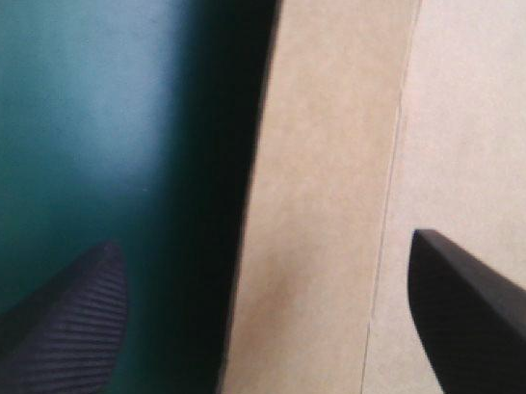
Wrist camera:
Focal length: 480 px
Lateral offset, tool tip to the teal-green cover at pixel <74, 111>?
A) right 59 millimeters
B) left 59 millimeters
B)
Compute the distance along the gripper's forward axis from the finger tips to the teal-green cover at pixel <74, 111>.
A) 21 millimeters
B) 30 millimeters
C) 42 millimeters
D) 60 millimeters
C)
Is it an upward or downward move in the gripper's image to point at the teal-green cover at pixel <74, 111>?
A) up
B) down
A)
